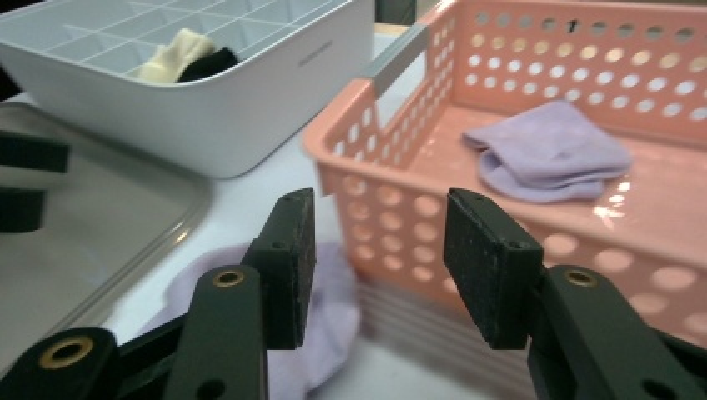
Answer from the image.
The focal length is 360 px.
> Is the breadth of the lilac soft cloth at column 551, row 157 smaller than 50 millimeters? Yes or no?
No
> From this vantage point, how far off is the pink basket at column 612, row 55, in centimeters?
24.0 centimeters
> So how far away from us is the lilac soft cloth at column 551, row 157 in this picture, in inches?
8.8 inches
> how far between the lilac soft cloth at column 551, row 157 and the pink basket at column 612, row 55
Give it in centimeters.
8.9 centimeters
